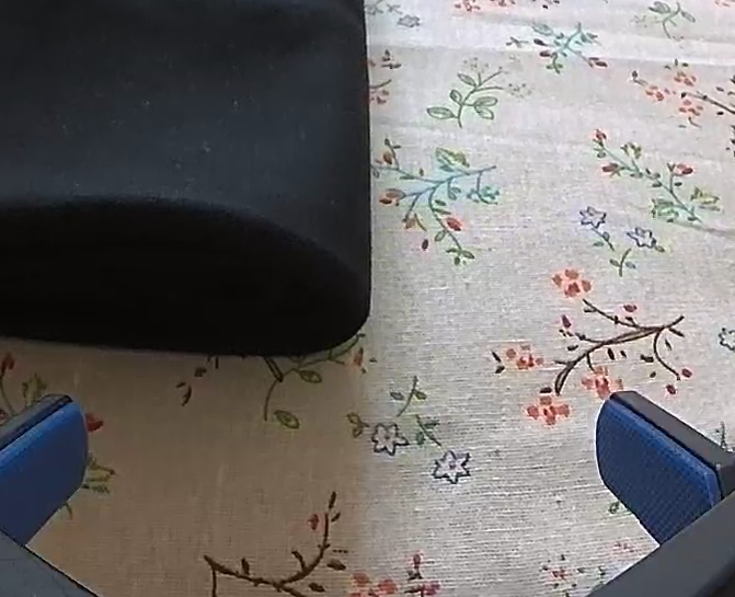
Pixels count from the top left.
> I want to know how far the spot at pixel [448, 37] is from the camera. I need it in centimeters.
approximately 32.3cm
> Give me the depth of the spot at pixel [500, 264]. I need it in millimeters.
approximately 246mm
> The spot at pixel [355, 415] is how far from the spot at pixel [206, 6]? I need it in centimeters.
approximately 13.7cm
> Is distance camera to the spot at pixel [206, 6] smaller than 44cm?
yes
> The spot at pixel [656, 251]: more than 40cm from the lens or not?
no
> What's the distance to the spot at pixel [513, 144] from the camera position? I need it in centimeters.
approximately 28.1cm
